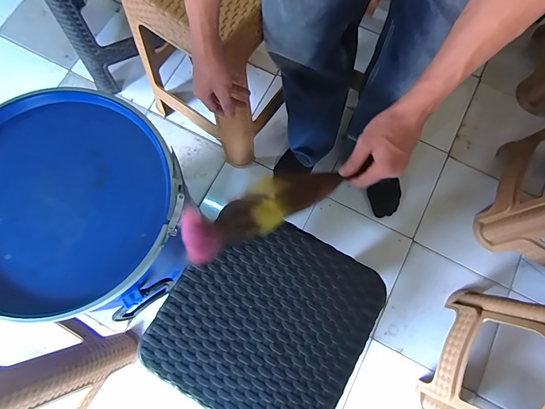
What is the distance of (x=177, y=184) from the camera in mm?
541

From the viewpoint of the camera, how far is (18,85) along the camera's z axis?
1.08 m

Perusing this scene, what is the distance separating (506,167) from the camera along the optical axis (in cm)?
97.5

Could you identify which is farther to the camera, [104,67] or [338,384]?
[104,67]

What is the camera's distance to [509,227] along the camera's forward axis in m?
0.88

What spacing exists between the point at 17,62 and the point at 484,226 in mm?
1508

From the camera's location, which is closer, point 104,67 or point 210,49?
point 210,49

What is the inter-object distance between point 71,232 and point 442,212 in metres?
0.95

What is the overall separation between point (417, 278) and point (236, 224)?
67.4 cm

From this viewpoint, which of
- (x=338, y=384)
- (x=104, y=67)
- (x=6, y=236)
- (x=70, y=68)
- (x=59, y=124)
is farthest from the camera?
(x=70, y=68)

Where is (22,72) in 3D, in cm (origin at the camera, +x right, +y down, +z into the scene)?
(-79.1, -41.7, 108.9)

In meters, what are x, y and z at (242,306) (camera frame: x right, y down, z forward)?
(-0.044, 0.147, 0.500)

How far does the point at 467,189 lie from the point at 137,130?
936 millimetres

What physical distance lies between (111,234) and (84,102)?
0.24 meters

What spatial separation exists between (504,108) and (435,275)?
0.58m

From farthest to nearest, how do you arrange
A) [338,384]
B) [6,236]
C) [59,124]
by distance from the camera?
[59,124], [6,236], [338,384]

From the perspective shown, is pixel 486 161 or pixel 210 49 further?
pixel 486 161

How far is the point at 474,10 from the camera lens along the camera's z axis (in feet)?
1.18

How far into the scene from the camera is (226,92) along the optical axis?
0.56 m

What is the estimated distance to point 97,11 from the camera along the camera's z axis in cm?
117.1

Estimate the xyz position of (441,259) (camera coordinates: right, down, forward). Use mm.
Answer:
(483, 157, 988)

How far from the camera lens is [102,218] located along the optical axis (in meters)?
0.55

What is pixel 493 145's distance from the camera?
1.06 metres
